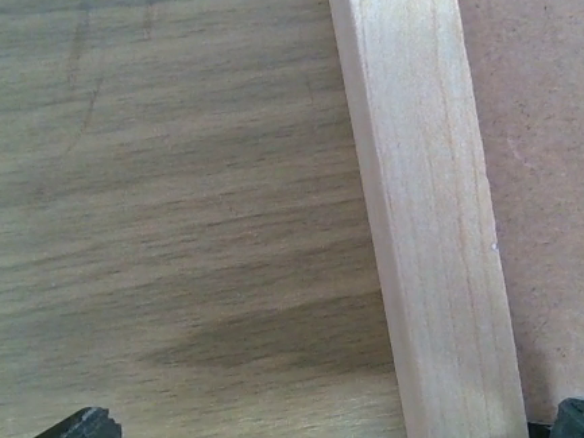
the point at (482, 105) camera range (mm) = 112
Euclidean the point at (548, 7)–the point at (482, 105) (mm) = 26
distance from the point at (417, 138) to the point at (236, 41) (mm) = 45
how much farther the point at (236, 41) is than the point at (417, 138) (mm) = 21
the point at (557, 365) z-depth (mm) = 110
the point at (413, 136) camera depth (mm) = 92
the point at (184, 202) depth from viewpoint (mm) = 113
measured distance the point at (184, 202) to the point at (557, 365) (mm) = 88
